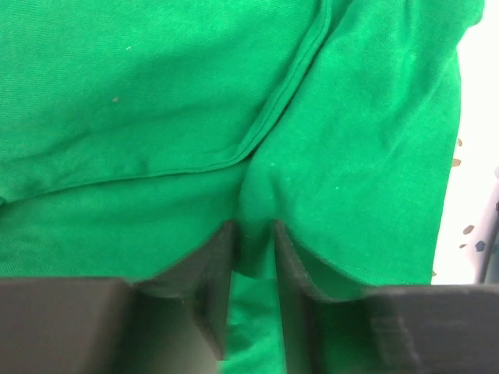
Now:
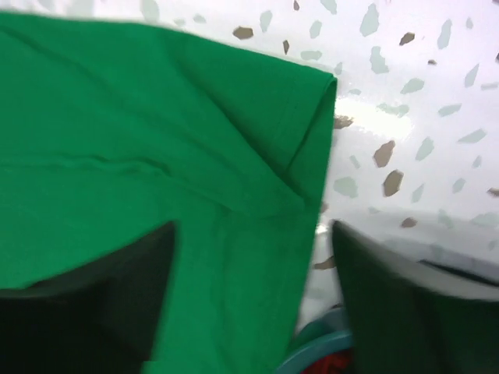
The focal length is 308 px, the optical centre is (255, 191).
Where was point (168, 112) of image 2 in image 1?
out of view
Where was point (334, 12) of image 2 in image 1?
out of view
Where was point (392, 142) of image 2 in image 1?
out of view
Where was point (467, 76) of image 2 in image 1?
out of view
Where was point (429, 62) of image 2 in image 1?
out of view
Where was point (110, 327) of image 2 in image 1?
on the gripper
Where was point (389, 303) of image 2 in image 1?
on the gripper
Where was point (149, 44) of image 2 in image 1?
out of view
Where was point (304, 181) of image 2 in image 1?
out of view
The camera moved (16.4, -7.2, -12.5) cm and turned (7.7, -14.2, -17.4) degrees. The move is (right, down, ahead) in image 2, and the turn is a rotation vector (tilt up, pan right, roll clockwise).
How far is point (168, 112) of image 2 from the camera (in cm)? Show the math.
In image 1: out of view, so can't triangulate
Depth by eye ≈ 23.3 cm
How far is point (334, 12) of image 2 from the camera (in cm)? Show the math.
In image 1: out of view, so can't triangulate
Depth by eye ≈ 20.5 cm
